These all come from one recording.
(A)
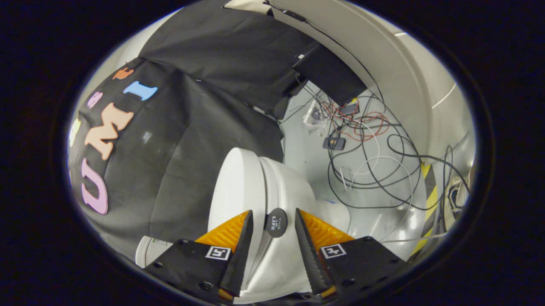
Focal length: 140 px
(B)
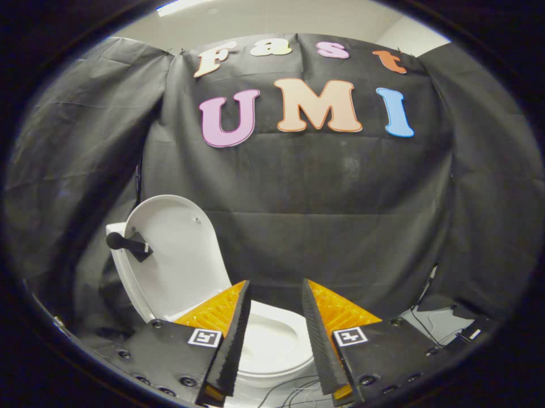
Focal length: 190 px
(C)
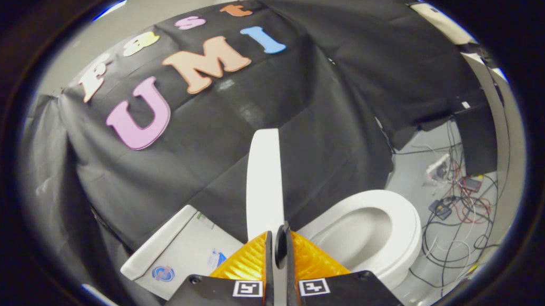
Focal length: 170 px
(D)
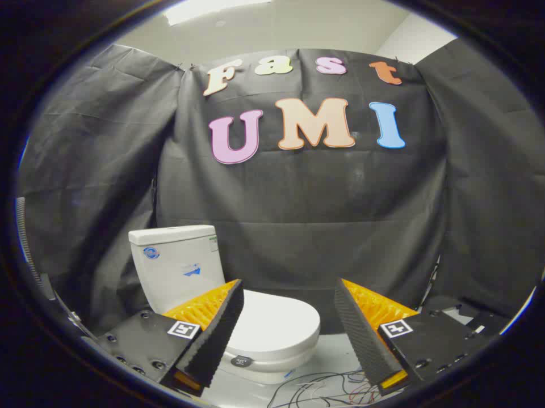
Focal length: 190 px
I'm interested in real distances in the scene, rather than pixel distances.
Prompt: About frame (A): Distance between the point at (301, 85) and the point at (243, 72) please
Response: 21.7 in

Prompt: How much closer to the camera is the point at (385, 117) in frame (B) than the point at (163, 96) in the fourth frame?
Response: 9.0 in

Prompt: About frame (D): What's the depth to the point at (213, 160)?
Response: 34.9 in

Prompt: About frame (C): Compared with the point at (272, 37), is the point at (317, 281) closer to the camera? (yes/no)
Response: yes

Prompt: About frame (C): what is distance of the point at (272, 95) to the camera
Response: 30.1 in

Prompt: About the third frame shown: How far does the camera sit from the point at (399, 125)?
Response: 35.1 in

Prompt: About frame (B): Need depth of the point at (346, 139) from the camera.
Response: 25.4 in

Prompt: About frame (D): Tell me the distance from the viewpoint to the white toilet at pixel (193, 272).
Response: 24.5 in

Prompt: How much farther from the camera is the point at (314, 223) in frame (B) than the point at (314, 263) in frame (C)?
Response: 25.4 in

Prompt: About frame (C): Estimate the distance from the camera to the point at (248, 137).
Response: 28.3 in

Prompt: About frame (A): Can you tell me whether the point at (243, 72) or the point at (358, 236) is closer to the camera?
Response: the point at (358, 236)

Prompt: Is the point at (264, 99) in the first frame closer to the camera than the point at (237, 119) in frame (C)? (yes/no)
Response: no

